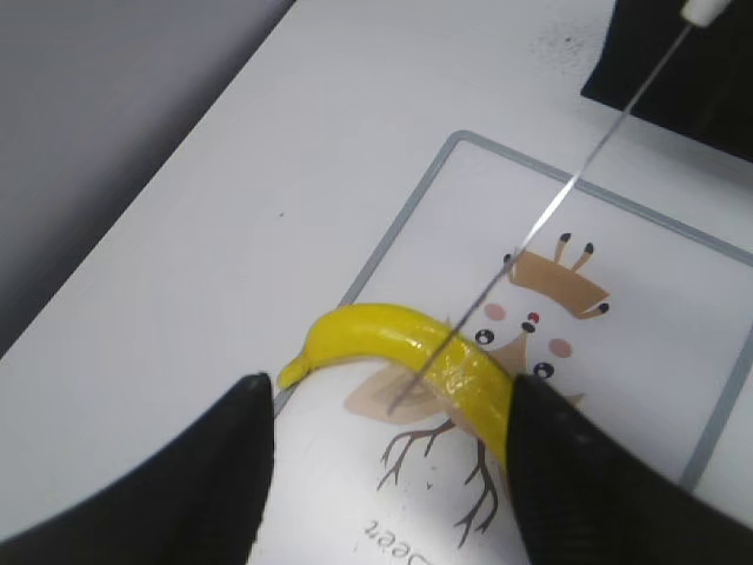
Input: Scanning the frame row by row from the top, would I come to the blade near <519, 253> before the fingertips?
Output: yes
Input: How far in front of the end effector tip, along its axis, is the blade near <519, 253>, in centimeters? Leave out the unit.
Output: 23.1
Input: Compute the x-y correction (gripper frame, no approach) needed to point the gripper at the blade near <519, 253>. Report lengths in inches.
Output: 3.2 right and 1.7 down
